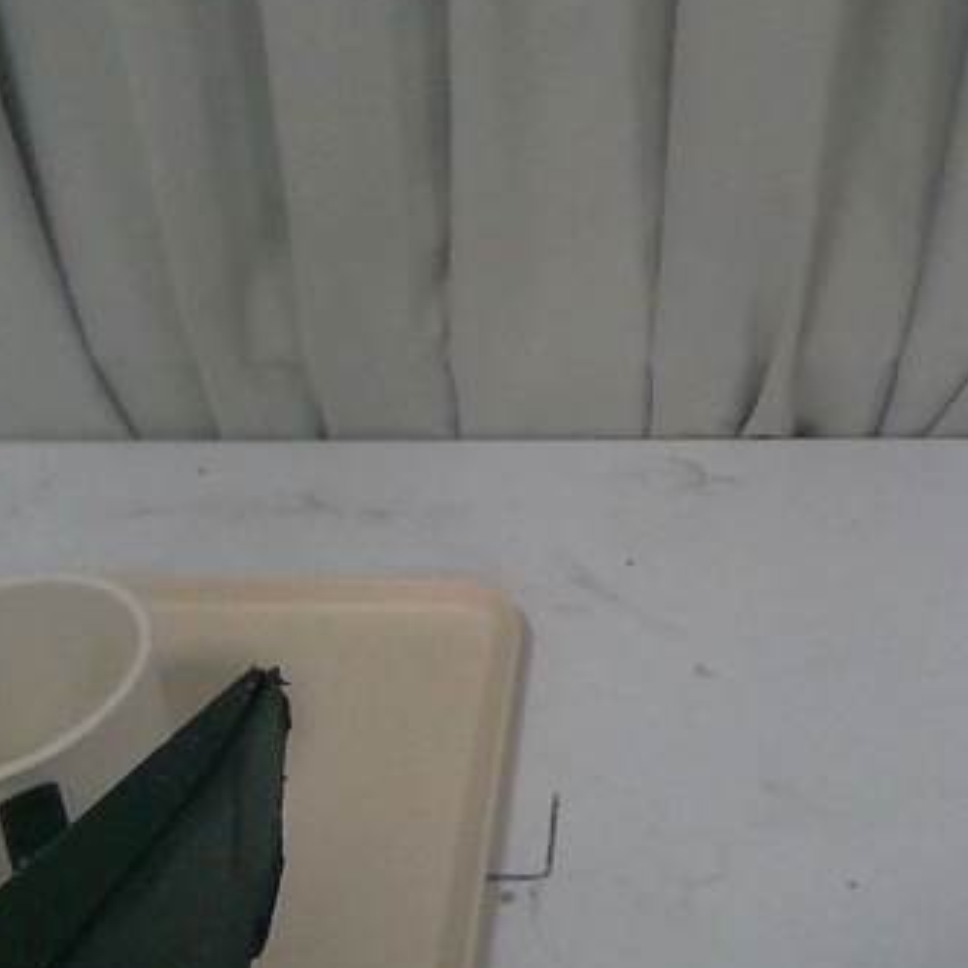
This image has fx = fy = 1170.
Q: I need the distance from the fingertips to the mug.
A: roughly 39cm
